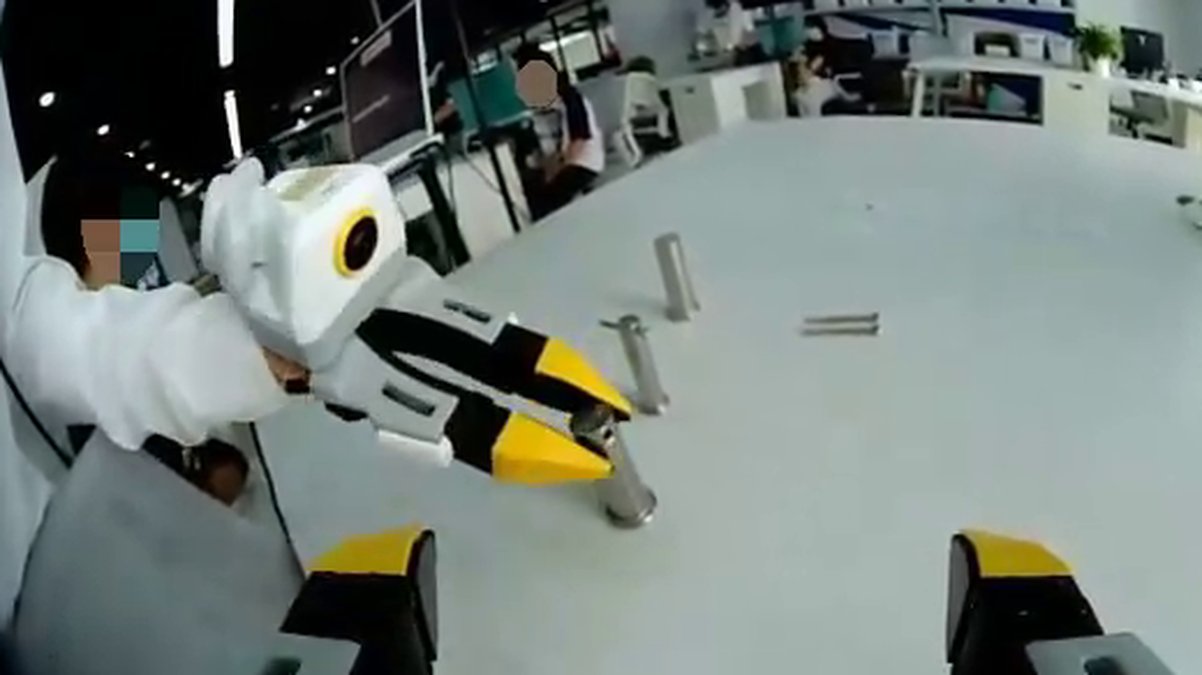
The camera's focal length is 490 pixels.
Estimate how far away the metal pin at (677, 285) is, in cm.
38.2
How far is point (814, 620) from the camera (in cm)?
16.0
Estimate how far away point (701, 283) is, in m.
0.43
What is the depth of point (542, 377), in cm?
20.7
